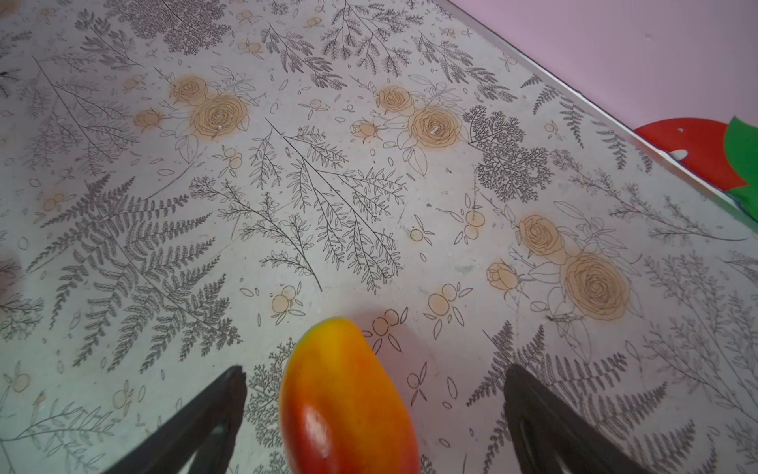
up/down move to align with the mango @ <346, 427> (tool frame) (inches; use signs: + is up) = -1
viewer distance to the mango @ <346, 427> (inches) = 4
